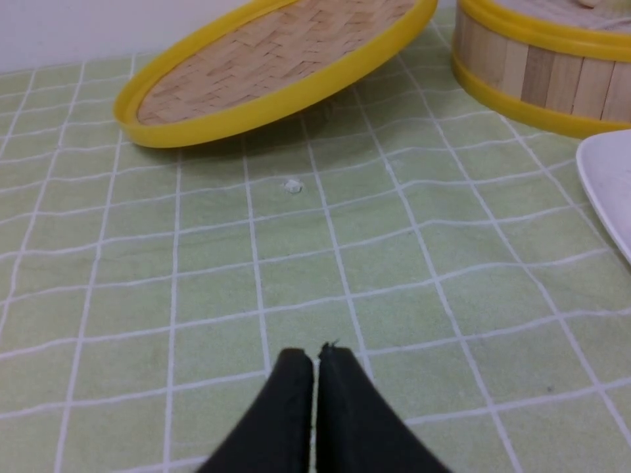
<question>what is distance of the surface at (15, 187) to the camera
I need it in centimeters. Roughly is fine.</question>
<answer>43 cm</answer>
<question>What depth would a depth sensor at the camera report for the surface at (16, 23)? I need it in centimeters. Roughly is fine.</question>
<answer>56 cm</answer>
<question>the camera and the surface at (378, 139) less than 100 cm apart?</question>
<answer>yes</answer>
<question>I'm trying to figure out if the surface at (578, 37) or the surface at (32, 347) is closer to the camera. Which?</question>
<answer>the surface at (32, 347)</answer>
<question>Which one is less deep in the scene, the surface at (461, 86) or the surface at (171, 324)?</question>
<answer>the surface at (171, 324)</answer>
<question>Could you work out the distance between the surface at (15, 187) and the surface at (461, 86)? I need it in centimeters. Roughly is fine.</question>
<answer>35 cm</answer>
